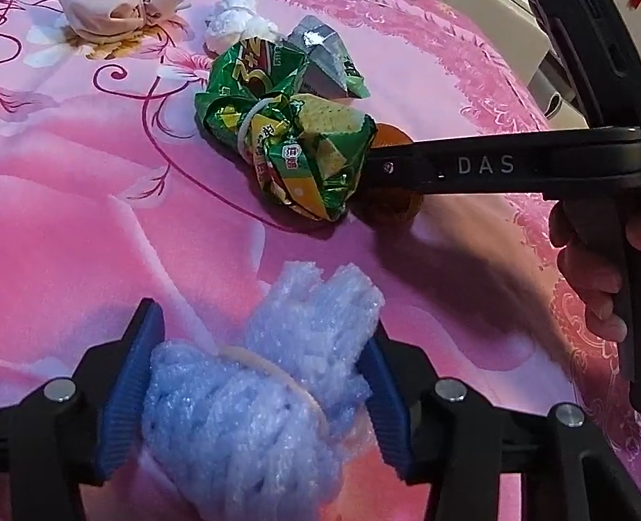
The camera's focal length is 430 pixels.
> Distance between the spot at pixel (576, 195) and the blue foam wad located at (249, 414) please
Measured point to point, the spot at pixel (576, 195) and the blue foam wad located at (249, 414) are 11.7 cm apart.
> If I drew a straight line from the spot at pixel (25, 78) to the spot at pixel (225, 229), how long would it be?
Measured in 3D, the distance from the spot at pixel (25, 78) to the spot at pixel (225, 229) is 14.1 cm.
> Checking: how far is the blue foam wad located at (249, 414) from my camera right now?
Seen from the camera, the blue foam wad located at (249, 414) lies at a depth of 8.8 cm.
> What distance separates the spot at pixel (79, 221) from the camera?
Seen from the camera, the spot at pixel (79, 221) lies at a depth of 13.6 cm.
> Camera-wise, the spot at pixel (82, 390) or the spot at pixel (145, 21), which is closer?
When the spot at pixel (82, 390) and the spot at pixel (145, 21) are compared by distance to the camera, the closer is the spot at pixel (82, 390).
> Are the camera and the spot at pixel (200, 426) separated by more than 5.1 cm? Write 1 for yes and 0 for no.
1
